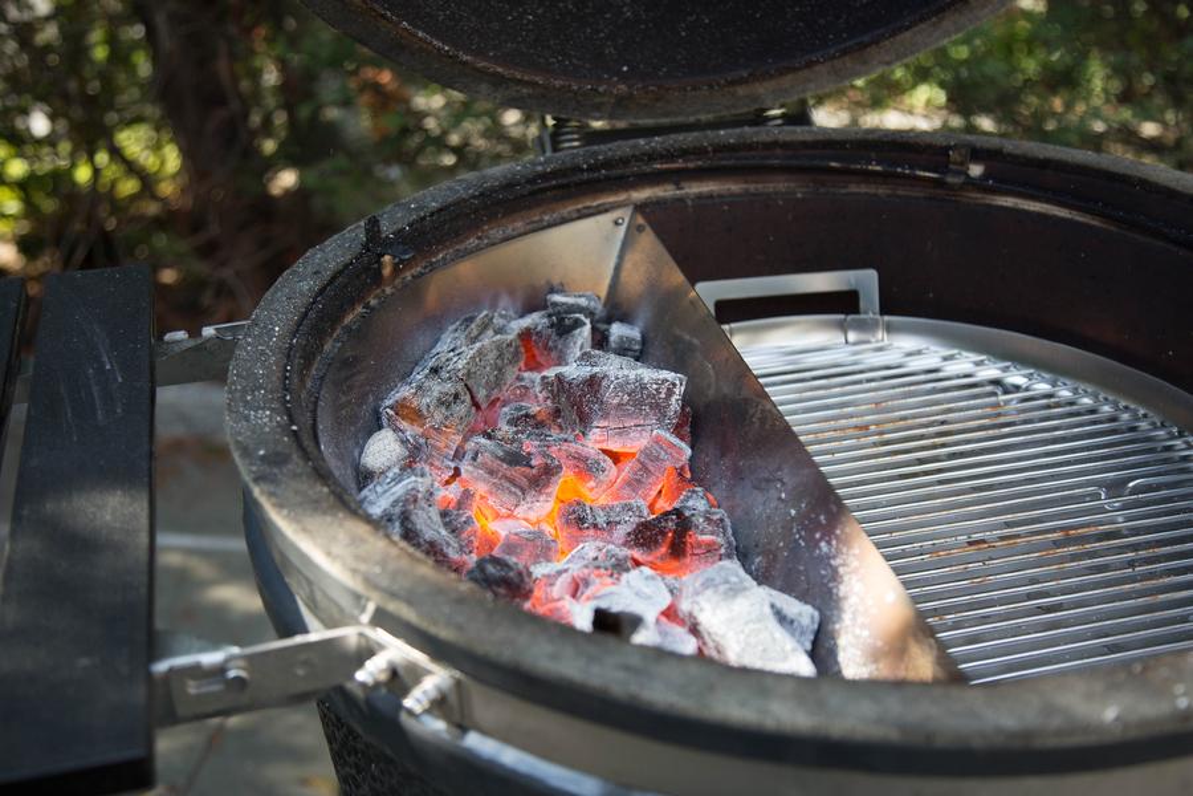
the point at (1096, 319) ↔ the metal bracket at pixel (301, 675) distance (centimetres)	56
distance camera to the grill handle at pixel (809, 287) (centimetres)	116
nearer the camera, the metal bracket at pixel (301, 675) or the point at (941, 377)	metal bracket at pixel (301, 675)
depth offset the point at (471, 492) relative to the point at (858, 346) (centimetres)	-21
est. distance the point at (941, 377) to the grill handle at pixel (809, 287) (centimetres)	10
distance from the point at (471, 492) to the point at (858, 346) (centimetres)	32
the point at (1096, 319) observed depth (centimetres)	109
